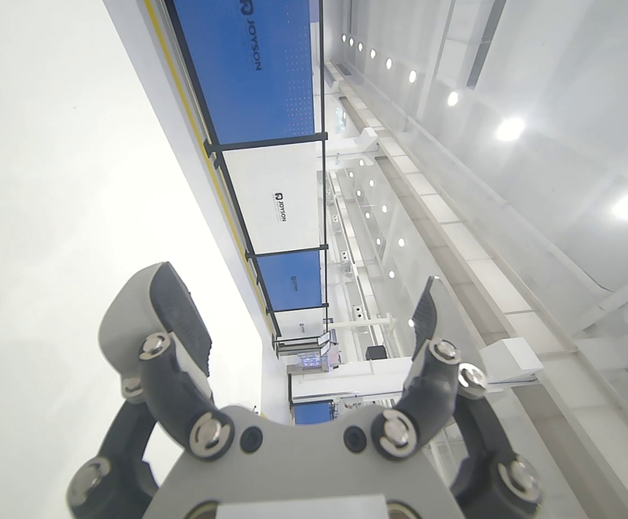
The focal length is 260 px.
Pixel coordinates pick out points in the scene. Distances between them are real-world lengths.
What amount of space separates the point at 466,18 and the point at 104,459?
185.05 inches

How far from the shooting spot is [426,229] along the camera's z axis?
15.006ft

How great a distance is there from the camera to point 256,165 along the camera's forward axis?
231.7 cm

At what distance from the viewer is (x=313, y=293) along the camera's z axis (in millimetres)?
3320

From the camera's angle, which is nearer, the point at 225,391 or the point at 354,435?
the point at 354,435

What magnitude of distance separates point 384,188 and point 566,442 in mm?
4707

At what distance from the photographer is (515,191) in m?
2.991

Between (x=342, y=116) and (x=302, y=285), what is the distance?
483.4 centimetres

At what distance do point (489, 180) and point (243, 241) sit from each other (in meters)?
3.269

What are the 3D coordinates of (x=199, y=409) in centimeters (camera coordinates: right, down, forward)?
(-3.2, 4.2, 6.6)

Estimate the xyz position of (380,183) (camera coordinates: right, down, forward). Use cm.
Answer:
(148.1, -166.6, 554.3)

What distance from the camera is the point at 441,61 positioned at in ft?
11.852

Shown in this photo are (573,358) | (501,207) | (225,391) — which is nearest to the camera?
(225,391)

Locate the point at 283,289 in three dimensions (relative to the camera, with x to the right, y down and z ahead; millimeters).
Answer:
(-412, 411, 3255)

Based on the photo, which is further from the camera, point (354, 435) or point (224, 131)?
point (224, 131)

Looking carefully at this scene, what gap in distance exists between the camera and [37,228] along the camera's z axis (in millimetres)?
186

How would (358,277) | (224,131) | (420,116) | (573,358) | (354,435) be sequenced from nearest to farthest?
(354,435) → (224,131) → (573,358) → (420,116) → (358,277)

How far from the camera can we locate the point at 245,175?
2.375 meters

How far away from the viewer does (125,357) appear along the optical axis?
0.076m

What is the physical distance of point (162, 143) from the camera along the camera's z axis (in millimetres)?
393

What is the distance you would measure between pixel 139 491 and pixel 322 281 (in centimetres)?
315.0

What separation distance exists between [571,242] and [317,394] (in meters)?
3.504

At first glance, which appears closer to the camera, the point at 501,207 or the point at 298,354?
the point at 501,207
